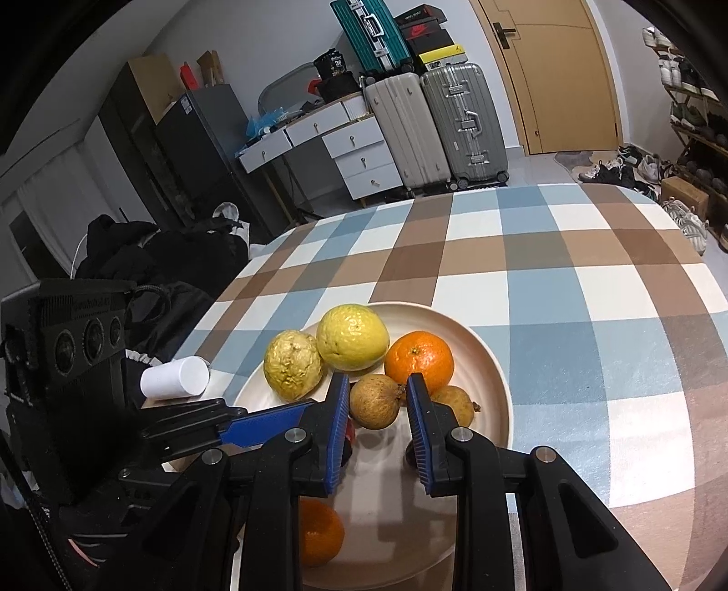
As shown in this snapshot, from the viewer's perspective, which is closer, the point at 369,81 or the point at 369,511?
the point at 369,511

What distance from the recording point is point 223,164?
164.3cm

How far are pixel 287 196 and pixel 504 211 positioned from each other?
2.244 metres

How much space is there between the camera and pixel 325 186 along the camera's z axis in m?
2.105

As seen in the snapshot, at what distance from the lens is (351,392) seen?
0.126 m

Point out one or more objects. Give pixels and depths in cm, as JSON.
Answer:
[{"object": "orange", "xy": [419, 361], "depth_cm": 16.1}, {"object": "white cup", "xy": [175, 377], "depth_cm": 26.0}, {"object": "brown round fruit", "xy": [373, 400], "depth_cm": 12.2}]

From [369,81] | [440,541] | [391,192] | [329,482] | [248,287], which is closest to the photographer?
[329,482]

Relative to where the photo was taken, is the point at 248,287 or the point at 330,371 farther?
the point at 248,287

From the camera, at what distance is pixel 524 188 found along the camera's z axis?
0.339 meters

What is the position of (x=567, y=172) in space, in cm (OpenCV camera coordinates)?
(124.6, -93.6, 134.0)

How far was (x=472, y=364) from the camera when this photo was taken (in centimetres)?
16.8

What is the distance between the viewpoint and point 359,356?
0.190 metres

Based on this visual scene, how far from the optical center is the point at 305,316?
309 mm

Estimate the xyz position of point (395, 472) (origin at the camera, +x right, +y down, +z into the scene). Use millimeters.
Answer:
(11, 95, 150)

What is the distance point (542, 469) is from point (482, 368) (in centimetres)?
10.3

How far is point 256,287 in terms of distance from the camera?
0.429 m

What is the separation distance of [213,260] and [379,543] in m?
0.849

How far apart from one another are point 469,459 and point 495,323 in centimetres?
15.7
